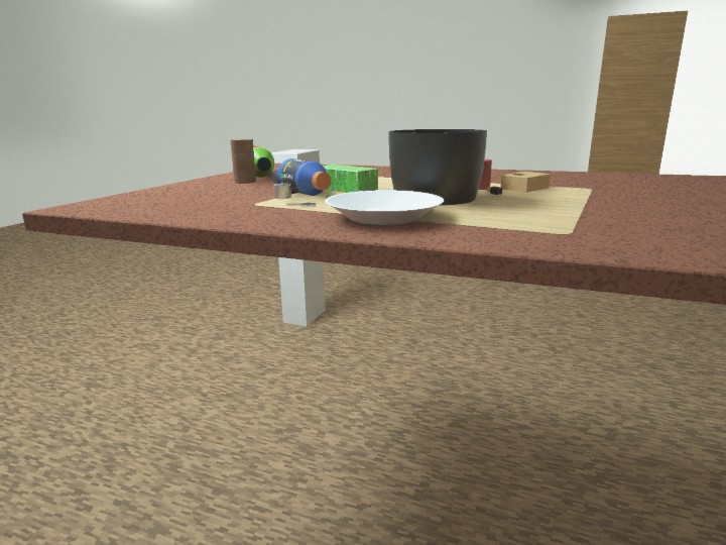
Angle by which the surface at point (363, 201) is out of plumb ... 57 deg
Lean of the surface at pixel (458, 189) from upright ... 11 deg
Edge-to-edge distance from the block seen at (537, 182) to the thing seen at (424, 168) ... 8 cm
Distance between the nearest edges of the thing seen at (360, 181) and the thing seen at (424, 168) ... 5 cm
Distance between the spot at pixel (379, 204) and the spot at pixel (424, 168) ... 9 cm
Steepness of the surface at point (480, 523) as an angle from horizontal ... 0 deg
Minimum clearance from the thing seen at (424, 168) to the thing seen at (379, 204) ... 2 cm
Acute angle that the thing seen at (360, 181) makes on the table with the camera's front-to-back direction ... 47 deg
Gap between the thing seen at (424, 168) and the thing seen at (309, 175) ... 10 cm
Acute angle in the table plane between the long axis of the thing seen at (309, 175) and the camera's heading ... 34 deg
